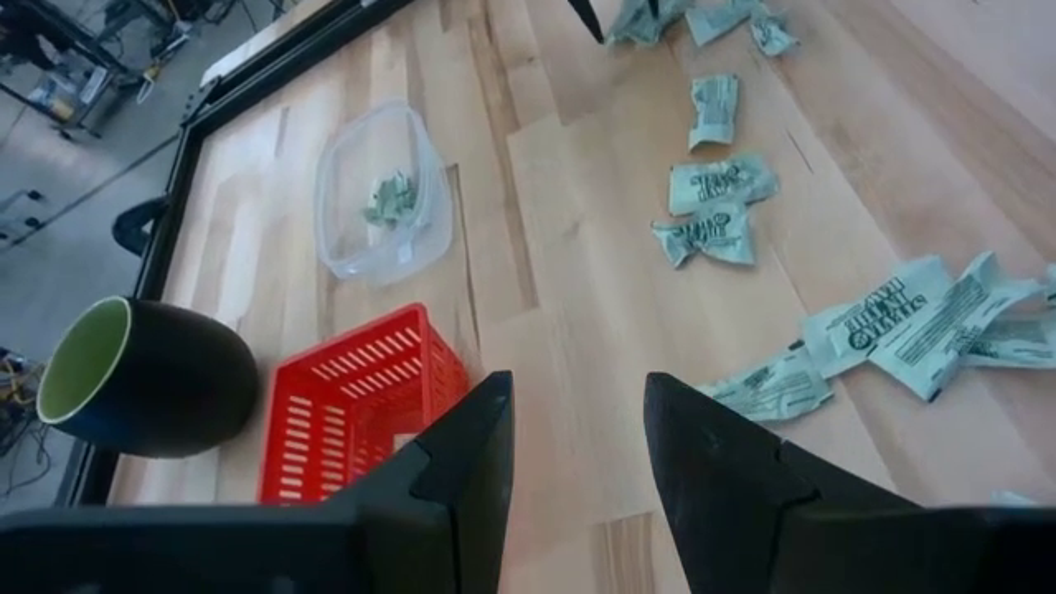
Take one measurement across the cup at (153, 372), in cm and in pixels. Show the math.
True size ≈ 9.7 cm
Edges: (131, 453), (172, 305)
Apparent size = √((172 − 131)² + (453 − 305)²) = 154 px
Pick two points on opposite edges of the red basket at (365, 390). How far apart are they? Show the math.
True size ≈ 11.6 cm
Edges: (266, 453), (446, 346)
Apparent size = √((446 − 266)² + (453 − 346)²) = 209 px
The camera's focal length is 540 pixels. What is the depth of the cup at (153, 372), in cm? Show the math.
Distance = focal length × true size ÷ apparent size = 540 × 9.7 ÷ 154 = 34.0 cm
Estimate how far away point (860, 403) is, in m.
0.223
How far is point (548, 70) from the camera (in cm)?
41.8
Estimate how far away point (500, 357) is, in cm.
31.9
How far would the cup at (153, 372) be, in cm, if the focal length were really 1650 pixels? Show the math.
Distance = focal length × true size ÷ apparent size = 1650 × 9.7 ÷ 154 = 103.9 cm
